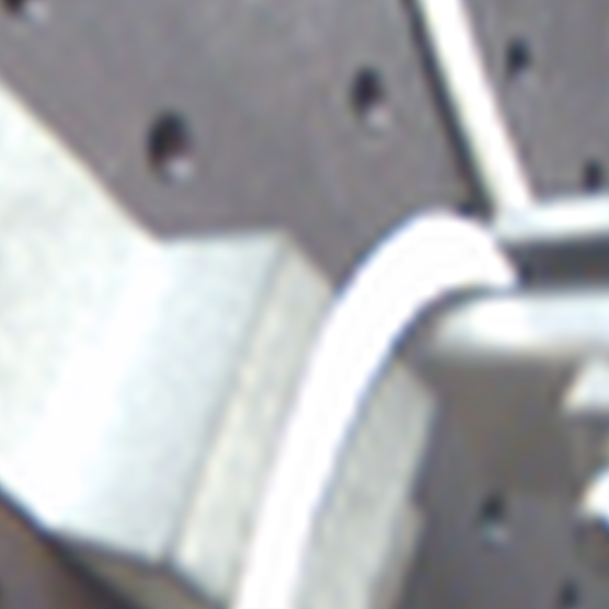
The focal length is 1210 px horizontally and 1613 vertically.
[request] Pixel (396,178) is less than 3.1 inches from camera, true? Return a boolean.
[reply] False
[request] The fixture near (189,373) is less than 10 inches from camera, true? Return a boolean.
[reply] True
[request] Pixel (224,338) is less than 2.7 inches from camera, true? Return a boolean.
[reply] False
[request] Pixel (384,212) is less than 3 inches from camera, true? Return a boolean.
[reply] False
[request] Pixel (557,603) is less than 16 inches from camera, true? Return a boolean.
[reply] True
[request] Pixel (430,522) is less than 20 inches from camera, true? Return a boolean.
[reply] True
